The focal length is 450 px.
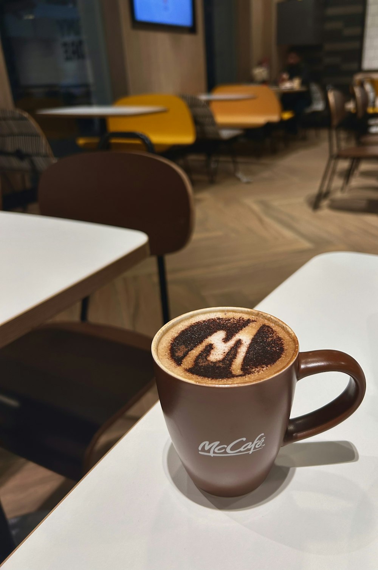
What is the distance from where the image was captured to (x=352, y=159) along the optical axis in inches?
147

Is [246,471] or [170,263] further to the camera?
[170,263]

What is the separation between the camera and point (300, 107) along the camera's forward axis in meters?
6.46

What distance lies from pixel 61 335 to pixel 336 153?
2919mm

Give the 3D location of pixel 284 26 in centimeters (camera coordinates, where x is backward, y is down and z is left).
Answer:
(-727, -422, -156)

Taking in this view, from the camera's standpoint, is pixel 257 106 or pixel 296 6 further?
pixel 296 6

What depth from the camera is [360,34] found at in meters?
7.61

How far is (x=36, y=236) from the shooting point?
79 centimetres

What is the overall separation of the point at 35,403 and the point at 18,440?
8 cm

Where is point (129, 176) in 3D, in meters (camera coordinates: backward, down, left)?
(-1.18, -0.29, 0.16)

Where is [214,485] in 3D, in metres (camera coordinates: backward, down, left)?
(-0.30, 0.14, -0.02)

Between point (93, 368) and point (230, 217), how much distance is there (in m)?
2.54

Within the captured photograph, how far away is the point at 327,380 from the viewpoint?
0.41m

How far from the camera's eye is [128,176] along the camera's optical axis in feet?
3.87

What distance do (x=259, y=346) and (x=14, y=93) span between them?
397 centimetres

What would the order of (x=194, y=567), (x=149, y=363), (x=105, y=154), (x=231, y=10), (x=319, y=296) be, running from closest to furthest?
(x=194, y=567) → (x=319, y=296) → (x=149, y=363) → (x=105, y=154) → (x=231, y=10)

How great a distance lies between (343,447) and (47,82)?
4280mm

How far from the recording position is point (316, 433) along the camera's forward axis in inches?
12.3

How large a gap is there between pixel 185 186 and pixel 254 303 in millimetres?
1055

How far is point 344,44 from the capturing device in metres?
7.75

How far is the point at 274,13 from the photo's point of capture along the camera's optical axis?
715 cm

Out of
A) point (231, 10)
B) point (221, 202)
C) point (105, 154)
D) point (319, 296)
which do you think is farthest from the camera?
point (231, 10)

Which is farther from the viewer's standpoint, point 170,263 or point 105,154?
point 170,263
